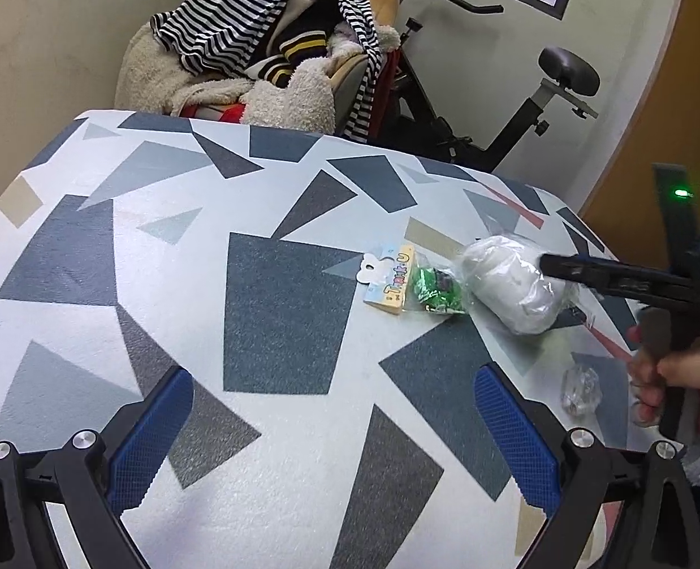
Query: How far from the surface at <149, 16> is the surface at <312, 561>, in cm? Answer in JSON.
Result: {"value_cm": 110.2}
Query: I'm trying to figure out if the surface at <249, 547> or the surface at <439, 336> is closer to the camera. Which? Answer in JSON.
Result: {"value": "surface at <249, 547>"}
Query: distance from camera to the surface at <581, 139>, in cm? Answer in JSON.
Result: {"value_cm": 97.9}
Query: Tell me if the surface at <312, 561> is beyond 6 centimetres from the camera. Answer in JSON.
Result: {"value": true}
